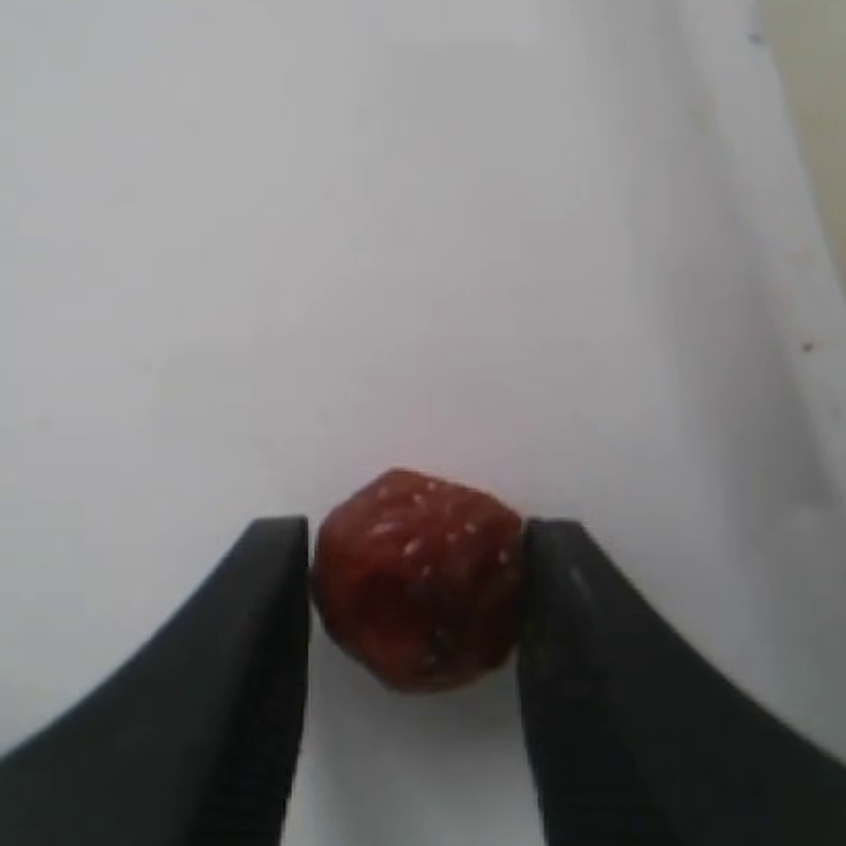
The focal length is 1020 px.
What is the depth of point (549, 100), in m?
0.118
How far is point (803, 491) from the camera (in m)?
0.122
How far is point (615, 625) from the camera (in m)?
0.091
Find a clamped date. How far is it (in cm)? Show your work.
Location: (420, 586)
Opposite edges: (405, 692), (427, 474)
Size in the image = √((427 - 405)² + (692 - 474)²) = 219 px
True size ≈ 2.4 cm
Distance = focal length × true size / size in the image = 1020 × 2.4 / 219 = 11.2 cm
